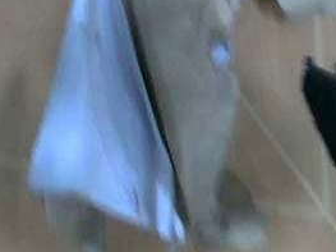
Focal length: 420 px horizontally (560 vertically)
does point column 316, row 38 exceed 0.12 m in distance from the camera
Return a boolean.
True
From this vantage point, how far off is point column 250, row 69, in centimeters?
The camera is 20.5 cm from point column 250, row 69.
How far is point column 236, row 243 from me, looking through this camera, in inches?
It's about 7.4 in away.
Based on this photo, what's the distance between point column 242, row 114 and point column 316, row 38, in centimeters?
About 4.7 cm.
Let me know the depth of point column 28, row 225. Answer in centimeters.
Somewhere near 18.1 cm.
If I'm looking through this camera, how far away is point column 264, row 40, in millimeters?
About 209 mm from the camera.
